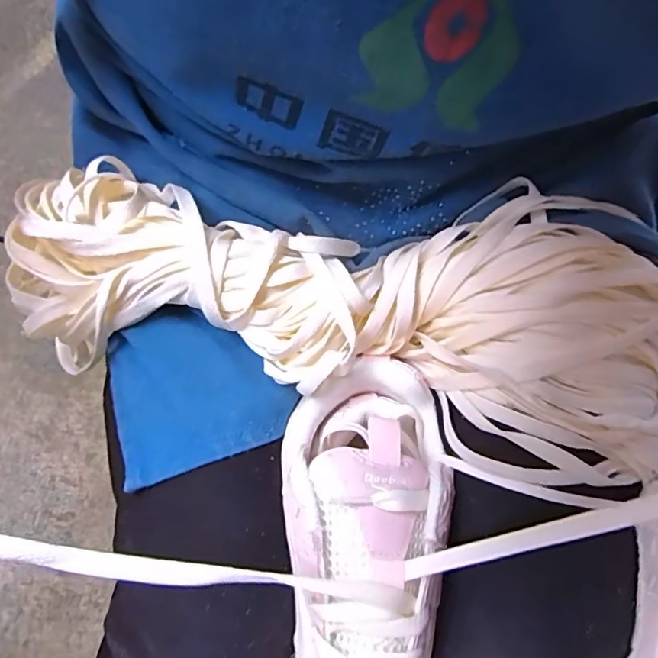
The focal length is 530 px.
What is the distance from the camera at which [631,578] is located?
0.260 meters

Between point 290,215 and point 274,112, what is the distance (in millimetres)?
63

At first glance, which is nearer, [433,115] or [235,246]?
[433,115]

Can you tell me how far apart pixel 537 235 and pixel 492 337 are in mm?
56

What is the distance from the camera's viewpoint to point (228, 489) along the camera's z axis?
271 millimetres

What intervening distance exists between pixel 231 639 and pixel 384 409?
0.132m

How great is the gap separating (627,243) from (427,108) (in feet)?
0.436

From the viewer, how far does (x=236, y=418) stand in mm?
271

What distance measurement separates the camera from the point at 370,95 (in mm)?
217

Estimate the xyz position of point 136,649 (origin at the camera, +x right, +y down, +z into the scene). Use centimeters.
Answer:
(-9.4, 15.6, 25.8)

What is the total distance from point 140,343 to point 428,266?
15.9 centimetres

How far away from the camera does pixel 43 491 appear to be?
2.115 ft

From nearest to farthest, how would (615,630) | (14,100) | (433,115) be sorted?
(433,115), (615,630), (14,100)

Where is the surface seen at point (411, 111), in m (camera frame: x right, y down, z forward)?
(0.035, -0.091, 0.223)

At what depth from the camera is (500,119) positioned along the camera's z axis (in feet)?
0.770

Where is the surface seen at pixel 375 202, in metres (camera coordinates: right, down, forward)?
(0.027, -0.071, 0.302)

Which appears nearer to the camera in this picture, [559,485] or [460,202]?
[559,485]

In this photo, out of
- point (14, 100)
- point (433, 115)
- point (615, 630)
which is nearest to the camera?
point (433, 115)

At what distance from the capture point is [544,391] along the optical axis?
0.250 meters

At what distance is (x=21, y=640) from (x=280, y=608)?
1.607 feet

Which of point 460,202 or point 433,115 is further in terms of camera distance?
point 460,202

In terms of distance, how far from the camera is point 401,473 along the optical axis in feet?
0.810

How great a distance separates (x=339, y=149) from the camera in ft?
0.808
